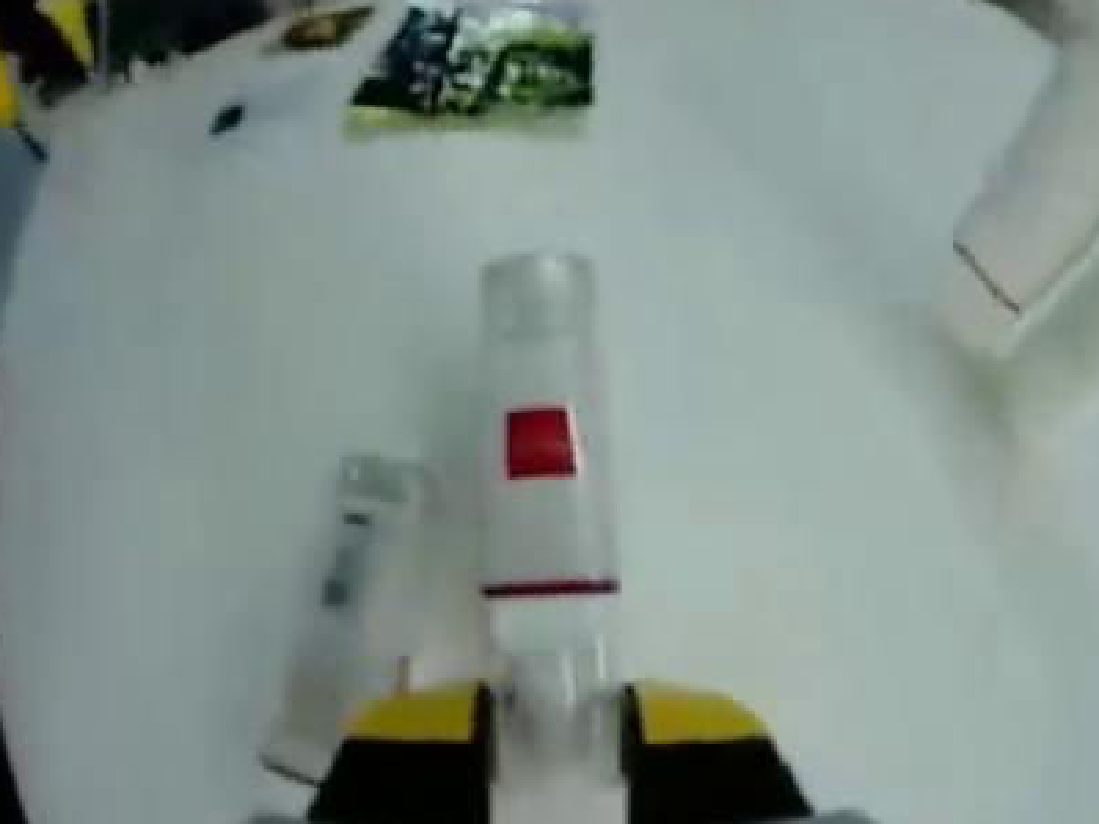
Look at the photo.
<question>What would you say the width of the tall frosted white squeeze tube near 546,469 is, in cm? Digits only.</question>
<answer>2.5</answer>
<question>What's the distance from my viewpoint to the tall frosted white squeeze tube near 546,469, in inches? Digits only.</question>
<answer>4.4</answer>
